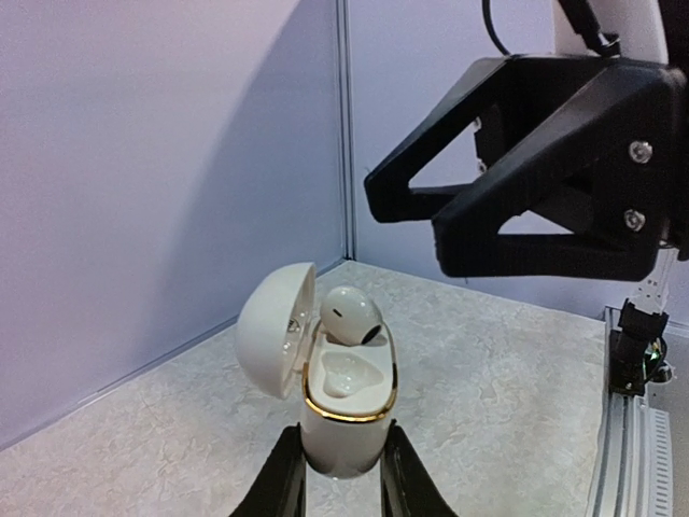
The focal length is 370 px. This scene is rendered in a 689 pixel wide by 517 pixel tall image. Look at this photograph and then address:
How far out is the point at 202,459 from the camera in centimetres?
41.7

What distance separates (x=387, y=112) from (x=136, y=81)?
2.030ft

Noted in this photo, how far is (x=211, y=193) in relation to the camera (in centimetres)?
68.9

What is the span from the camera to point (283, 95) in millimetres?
788

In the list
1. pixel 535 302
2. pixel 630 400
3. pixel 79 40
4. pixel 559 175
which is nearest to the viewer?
pixel 559 175

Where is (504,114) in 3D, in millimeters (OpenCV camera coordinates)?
(61, -52, 122)

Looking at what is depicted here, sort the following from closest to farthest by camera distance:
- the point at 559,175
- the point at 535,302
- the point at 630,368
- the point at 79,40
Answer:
1. the point at 559,175
2. the point at 79,40
3. the point at 630,368
4. the point at 535,302

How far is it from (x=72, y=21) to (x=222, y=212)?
47.0cm

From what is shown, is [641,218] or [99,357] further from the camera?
[99,357]

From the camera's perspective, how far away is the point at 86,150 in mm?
467

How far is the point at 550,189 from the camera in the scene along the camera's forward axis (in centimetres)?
7.8

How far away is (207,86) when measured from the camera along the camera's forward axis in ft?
2.039

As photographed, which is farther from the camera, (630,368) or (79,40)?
(630,368)

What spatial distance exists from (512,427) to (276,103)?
2.558 feet

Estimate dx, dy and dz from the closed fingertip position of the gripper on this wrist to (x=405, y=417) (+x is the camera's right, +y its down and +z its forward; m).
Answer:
(0.092, 0.184, 0.398)

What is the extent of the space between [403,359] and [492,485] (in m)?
0.286

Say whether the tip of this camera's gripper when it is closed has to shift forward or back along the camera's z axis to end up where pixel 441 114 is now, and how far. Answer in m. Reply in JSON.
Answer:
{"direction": "forward", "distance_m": 0.022}

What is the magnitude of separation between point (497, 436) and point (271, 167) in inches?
27.35

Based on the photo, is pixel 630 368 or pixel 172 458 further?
pixel 630 368

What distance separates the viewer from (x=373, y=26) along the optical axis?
0.838 m

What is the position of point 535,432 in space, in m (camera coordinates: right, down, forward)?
(0.275, 0.253, 0.428)

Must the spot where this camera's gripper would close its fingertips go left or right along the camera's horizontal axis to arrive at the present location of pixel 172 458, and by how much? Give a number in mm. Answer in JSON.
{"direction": "left", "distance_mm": 232}

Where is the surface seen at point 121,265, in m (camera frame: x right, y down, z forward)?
(-0.381, 0.021, 0.557)

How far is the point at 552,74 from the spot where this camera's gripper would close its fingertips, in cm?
13.8

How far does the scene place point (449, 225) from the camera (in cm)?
8.0

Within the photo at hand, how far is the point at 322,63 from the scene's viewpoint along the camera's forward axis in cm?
86.6

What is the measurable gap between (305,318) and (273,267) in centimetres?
79.3
